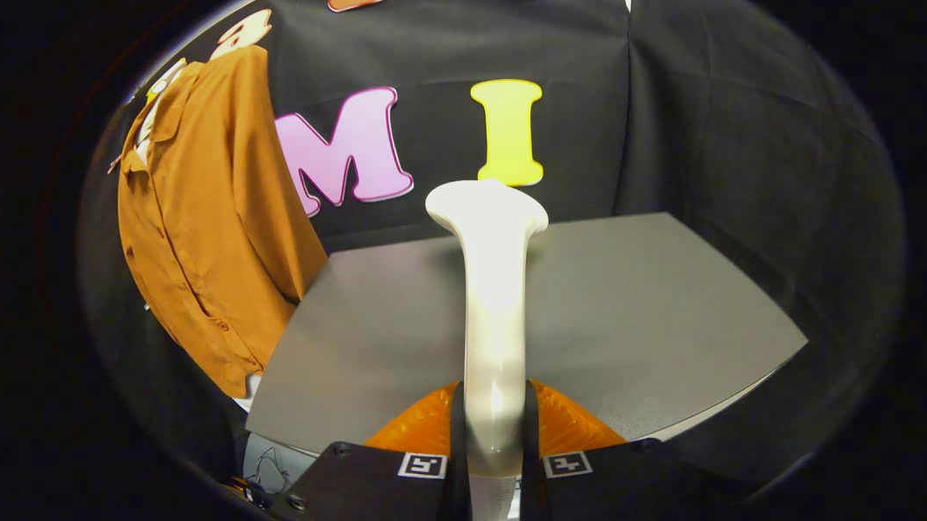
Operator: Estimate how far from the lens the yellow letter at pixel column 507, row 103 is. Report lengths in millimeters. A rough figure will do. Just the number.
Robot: 552
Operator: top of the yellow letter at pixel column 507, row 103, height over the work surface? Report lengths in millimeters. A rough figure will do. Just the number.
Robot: 243
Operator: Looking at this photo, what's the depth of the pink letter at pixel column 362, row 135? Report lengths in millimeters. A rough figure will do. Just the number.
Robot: 536
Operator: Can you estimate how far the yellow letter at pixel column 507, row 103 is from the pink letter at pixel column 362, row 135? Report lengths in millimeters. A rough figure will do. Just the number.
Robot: 339
